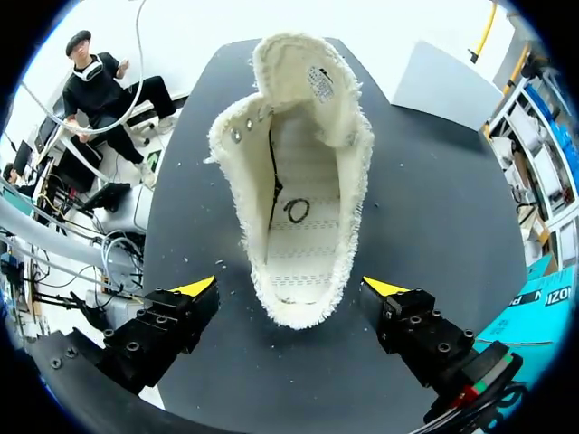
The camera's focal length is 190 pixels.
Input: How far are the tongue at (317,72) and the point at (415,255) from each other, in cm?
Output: 19.3
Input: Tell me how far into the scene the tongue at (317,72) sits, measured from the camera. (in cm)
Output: 10.1
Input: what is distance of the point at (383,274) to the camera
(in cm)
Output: 16.5
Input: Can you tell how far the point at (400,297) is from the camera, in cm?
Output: 7.2
